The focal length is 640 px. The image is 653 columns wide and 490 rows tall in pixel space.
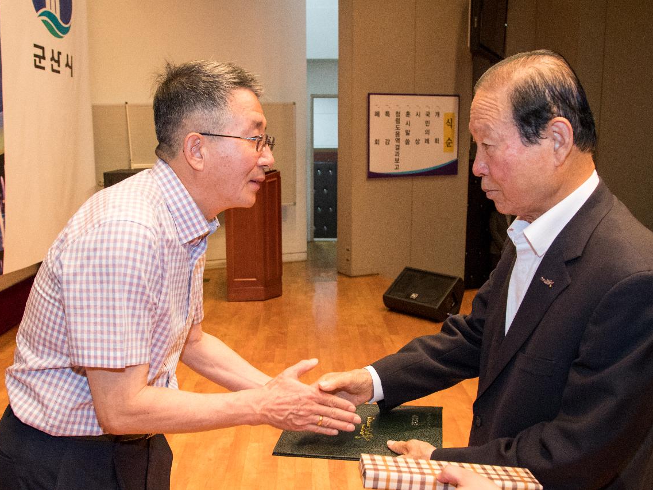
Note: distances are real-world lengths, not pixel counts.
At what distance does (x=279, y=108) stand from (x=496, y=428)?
6435mm

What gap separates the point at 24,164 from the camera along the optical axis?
441 cm

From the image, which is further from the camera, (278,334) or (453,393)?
(278,334)

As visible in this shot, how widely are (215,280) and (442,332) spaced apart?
517 centimetres

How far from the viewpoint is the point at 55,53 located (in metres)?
4.87

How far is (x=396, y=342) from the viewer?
4.77 m

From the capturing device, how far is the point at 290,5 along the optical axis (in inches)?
291

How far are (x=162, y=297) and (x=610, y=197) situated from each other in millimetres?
970

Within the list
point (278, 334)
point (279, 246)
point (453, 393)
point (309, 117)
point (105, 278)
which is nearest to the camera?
point (105, 278)

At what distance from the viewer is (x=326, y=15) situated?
939 cm

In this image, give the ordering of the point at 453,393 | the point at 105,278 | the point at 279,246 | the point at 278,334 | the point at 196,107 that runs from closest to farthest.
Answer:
1. the point at 105,278
2. the point at 196,107
3. the point at 453,393
4. the point at 278,334
5. the point at 279,246

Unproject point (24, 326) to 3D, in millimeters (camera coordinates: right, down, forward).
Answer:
(-680, 184, 1466)

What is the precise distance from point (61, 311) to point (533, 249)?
3.36 ft

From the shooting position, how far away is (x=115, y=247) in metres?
1.25

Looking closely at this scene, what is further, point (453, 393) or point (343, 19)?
point (343, 19)

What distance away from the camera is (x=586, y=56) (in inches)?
269

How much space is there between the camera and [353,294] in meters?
6.29

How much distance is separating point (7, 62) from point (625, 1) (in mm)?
6052

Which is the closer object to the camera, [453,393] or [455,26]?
[453,393]

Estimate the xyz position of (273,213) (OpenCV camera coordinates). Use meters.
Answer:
(-0.50, -0.29, 6.05)

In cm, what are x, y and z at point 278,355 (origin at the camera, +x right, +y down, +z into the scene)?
(-33, 77, 449)

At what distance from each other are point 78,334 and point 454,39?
260 inches

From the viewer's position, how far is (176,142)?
155cm
